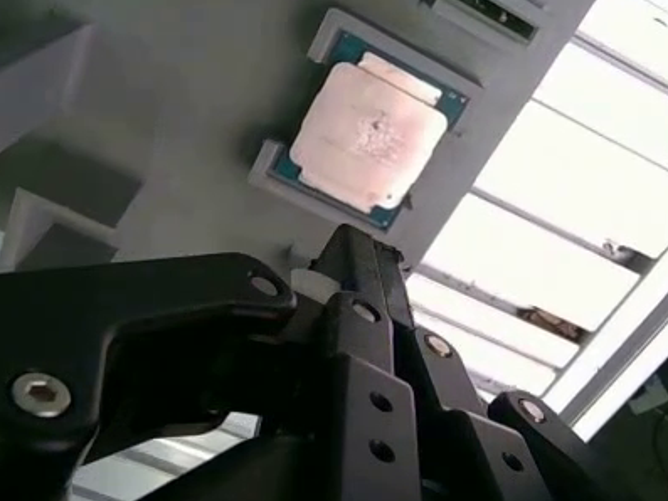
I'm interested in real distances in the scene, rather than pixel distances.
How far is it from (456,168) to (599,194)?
58 mm

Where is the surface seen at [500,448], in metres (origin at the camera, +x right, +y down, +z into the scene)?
(0.024, 0.028, 0.095)

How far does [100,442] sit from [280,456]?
0.093 feet

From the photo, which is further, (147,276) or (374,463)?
(147,276)

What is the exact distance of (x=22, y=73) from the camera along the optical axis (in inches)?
7.26

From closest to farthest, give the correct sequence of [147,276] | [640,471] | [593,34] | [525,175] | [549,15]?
1. [147,276]
2. [549,15]
3. [593,34]
4. [525,175]
5. [640,471]

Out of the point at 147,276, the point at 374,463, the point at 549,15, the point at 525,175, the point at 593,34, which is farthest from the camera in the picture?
the point at 525,175

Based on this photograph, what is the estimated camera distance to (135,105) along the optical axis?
9.31 inches

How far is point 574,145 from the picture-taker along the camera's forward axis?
248 mm

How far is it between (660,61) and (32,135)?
0.223 metres

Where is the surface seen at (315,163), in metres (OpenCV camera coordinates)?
(-0.006, -0.029, 0.230)

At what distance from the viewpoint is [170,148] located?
243 millimetres

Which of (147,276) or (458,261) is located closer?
(147,276)

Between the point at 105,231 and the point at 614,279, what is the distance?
199mm

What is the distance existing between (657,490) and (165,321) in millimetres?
1636

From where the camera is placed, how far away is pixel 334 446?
0.079 metres

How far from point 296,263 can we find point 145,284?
0.168m

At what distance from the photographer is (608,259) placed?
0.886 ft

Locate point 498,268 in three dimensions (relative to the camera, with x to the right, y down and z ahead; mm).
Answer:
(67, 7, 272)

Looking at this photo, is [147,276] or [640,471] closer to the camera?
[147,276]

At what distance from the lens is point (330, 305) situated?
12.2 centimetres

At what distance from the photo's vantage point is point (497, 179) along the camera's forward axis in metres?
0.254

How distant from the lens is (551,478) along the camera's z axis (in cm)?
10.4
